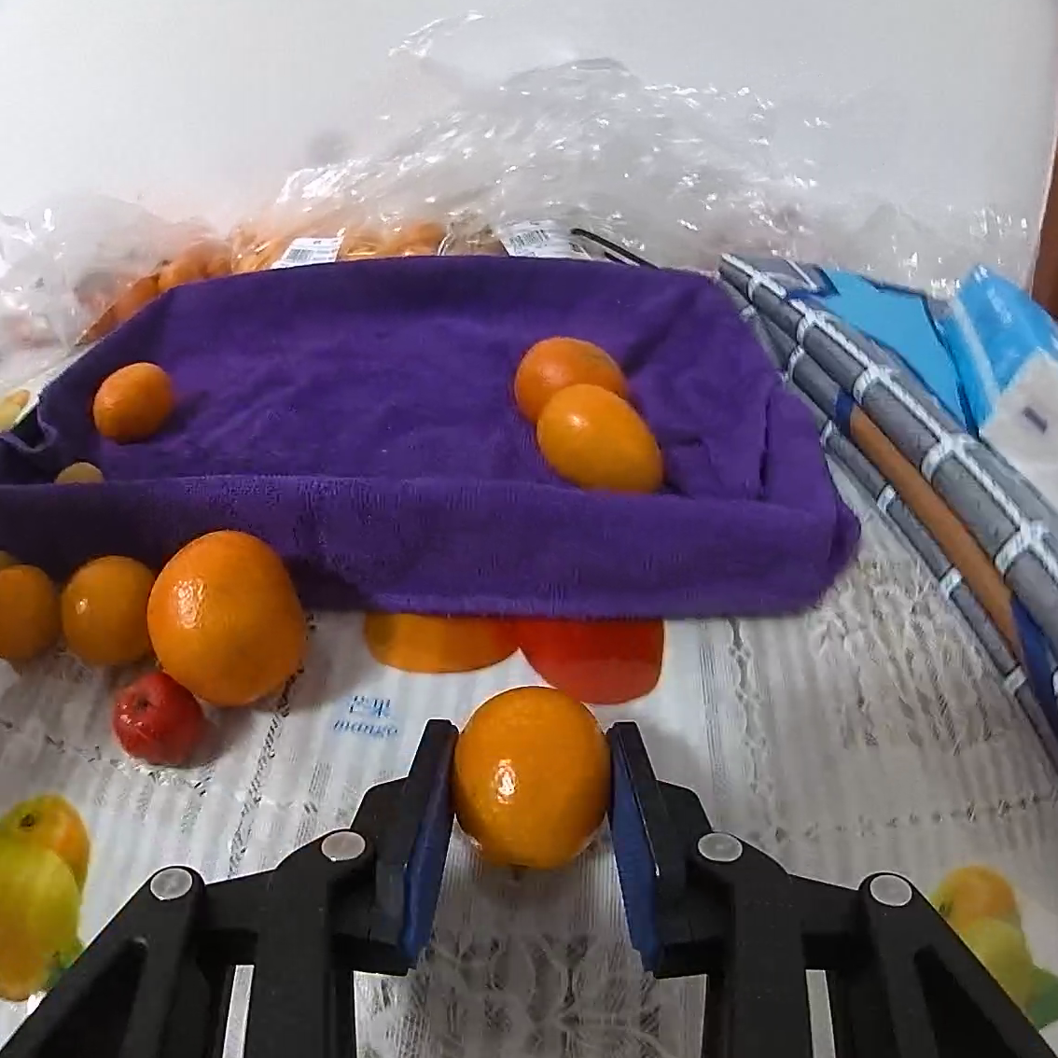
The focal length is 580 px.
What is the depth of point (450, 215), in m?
0.34
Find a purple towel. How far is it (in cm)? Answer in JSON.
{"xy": [382, 424], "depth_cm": 21.2}
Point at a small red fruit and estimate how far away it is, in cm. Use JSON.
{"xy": [160, 718], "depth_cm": 11.5}
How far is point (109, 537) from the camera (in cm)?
14.6
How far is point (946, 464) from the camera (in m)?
0.15
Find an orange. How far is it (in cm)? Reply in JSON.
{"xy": [531, 779], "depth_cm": 9.3}
